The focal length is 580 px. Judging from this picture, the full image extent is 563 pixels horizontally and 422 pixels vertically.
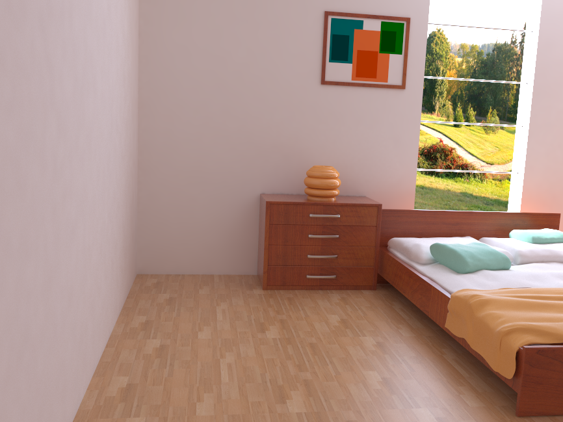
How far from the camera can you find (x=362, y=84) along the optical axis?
4.26 metres

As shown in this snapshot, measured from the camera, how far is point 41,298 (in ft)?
5.57

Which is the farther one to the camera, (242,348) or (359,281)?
(359,281)

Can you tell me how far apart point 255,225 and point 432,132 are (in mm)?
3111

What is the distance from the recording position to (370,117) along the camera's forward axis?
431cm

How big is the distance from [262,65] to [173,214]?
125 centimetres

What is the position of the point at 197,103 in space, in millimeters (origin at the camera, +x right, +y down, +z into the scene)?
(-601, -766, 4129)

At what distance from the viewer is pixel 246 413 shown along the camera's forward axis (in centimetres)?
227

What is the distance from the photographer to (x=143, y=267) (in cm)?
426

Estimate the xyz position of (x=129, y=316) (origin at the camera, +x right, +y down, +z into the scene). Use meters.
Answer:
(-0.87, 0.61, 3.33)

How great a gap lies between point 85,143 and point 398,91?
2.69 m

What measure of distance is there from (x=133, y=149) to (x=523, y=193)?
9.88ft

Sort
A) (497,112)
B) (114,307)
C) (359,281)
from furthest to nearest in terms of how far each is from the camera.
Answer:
1. (497,112)
2. (359,281)
3. (114,307)

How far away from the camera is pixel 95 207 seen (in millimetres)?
2521

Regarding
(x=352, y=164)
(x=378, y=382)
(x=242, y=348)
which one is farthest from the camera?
(x=352, y=164)

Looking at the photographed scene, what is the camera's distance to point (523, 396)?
231 centimetres

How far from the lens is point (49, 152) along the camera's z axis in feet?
5.73

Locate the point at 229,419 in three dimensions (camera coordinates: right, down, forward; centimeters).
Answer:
(-20, 80, 222)

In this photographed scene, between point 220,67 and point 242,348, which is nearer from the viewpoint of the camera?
point 242,348

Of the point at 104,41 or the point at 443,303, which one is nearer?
the point at 104,41

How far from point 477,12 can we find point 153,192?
4.33 metres

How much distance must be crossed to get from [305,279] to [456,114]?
3.49 meters

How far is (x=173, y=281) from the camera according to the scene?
4095 millimetres
